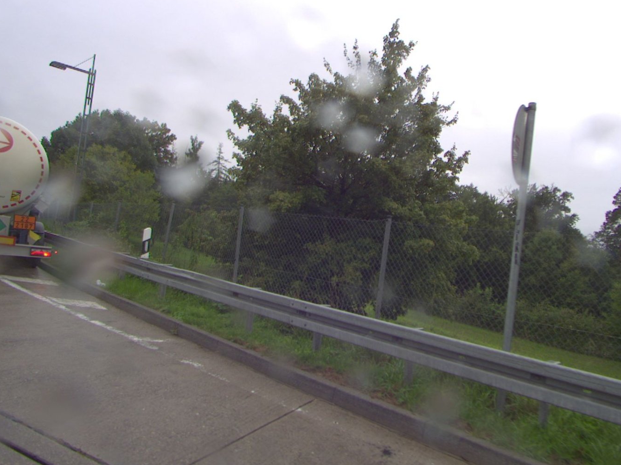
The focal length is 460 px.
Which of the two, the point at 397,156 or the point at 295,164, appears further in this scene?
the point at 397,156

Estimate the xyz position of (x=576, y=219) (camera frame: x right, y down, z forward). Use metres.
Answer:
(38.39, -1.84, 64.25)

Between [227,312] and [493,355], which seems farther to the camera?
[493,355]

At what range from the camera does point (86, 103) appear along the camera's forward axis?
940 inches

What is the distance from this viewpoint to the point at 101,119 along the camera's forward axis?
4328 cm

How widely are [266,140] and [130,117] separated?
34894 mm

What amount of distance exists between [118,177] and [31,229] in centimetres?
2924

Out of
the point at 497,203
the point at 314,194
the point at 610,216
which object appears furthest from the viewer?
the point at 497,203

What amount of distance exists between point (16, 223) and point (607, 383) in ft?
103

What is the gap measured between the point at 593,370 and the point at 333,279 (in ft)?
85.6

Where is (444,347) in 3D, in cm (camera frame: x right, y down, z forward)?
(984, 812, 3287)

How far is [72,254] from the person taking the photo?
12940 millimetres

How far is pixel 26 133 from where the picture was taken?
34.1 feet

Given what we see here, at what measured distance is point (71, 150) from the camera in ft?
128

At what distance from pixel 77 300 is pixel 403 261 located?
831 cm

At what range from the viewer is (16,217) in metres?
10.1

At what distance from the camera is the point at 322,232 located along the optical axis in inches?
620

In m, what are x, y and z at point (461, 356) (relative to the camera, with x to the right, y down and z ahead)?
(10.60, 8.35, 31.30)

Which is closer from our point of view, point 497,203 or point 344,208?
point 344,208

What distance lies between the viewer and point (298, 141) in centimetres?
1371

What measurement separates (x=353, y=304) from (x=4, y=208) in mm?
10548

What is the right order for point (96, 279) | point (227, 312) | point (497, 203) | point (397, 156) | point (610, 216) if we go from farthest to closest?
point (497, 203)
point (610, 216)
point (397, 156)
point (96, 279)
point (227, 312)

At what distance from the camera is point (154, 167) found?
45122 mm
